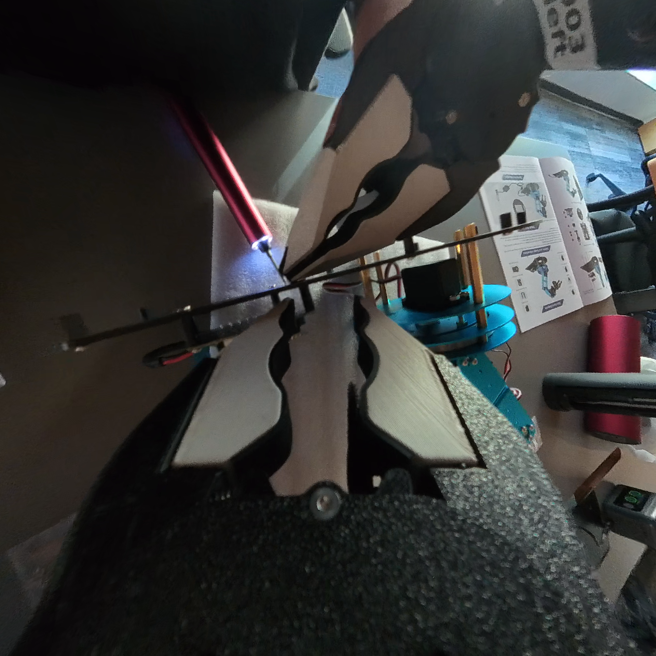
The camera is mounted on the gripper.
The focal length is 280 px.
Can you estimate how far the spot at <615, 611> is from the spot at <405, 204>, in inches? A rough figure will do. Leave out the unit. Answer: 108
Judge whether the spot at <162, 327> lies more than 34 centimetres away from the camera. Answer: no
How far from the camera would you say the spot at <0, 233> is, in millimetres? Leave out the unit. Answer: 172
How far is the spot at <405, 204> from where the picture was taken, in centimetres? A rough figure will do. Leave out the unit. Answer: 15
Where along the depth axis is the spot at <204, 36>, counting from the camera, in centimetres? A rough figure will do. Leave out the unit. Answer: 20
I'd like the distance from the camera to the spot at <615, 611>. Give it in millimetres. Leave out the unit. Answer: 1576
